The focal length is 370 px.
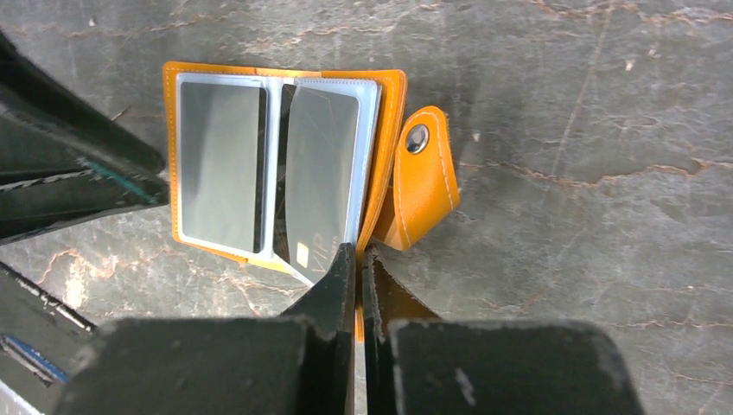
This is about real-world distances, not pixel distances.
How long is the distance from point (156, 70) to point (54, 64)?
9.3 centimetres

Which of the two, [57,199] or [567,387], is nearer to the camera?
[567,387]

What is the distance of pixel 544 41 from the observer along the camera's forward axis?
14.0cm

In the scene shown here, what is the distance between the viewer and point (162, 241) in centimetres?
23.8

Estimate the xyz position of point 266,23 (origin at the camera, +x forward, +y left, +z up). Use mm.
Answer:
(183, 48, 91)

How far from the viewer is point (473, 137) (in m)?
0.156

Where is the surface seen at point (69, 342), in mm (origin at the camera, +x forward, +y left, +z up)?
(299, 238, -108)

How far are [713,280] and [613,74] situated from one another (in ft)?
0.271

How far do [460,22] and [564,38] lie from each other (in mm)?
39

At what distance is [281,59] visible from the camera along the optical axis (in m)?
0.183

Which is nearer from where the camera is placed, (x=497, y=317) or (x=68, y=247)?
(x=497, y=317)

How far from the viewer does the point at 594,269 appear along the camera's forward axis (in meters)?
0.148

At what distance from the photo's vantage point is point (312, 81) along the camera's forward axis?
5.78 inches

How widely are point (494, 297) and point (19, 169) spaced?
8.15 inches

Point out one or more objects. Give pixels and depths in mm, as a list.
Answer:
- dark credit card (220, 164): 189 mm
- orange card holder (393, 130): 131 mm

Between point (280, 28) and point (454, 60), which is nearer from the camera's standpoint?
point (454, 60)

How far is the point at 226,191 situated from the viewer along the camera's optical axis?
0.624ft

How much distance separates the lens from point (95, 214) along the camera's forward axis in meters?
0.176
